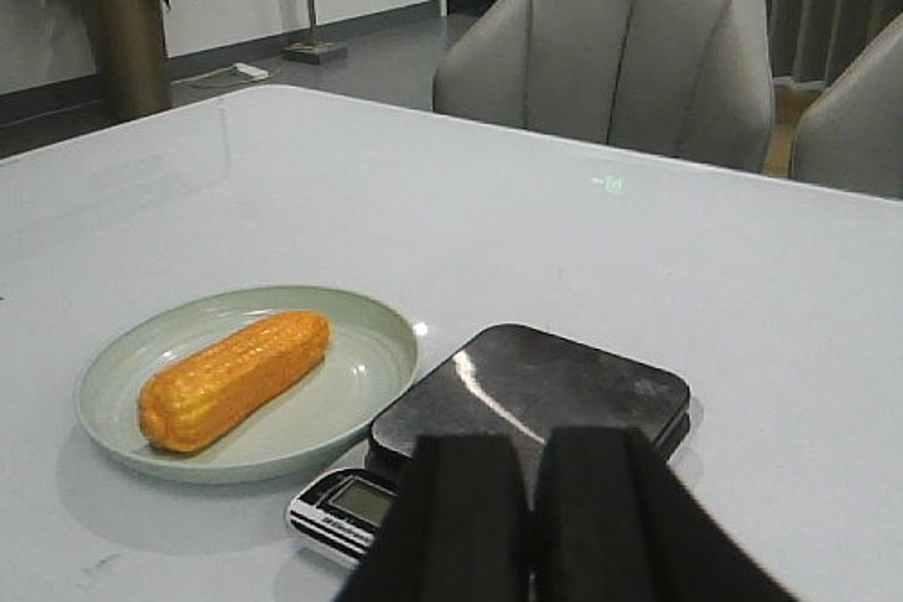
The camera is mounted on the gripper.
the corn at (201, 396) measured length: 13.0 cm.
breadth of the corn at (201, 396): 4.4 cm.
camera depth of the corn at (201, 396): 48.1 cm.
